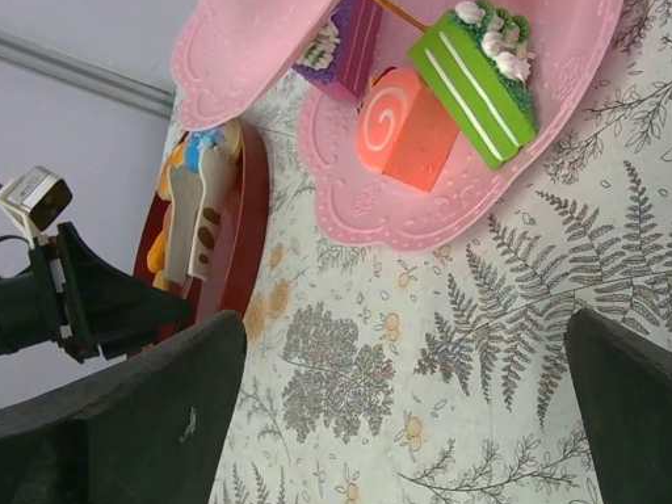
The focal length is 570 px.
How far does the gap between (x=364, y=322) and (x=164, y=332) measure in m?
0.221

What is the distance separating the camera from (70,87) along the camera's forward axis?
2.724ft

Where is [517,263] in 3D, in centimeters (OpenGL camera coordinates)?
(8.3, -0.5, -25.0)

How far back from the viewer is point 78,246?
1.545 ft

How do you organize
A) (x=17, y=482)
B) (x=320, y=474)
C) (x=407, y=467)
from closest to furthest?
(x=17, y=482), (x=407, y=467), (x=320, y=474)

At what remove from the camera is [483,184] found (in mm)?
265

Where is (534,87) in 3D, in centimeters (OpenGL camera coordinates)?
(9.4, 7.8, -25.7)

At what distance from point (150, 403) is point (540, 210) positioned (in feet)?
0.640

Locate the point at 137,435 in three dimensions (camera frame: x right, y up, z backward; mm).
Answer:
(-32, -30, -96)

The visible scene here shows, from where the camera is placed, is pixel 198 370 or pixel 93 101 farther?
pixel 93 101

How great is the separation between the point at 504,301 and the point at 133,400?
0.190 m

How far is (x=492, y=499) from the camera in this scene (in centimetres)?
23.3

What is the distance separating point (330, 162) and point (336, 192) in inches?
1.14

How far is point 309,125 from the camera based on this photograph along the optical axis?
0.412m

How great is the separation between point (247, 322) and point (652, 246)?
1.118 feet

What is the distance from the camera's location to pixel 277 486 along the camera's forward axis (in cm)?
37.9

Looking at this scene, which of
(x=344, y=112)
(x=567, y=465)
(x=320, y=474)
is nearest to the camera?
(x=567, y=465)

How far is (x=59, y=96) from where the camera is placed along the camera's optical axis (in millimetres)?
822

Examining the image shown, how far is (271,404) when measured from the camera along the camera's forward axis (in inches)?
16.16

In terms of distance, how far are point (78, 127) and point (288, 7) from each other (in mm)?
662

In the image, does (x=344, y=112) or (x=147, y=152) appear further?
(x=147, y=152)

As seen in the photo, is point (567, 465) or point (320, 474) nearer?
point (567, 465)

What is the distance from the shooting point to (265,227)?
48.3cm
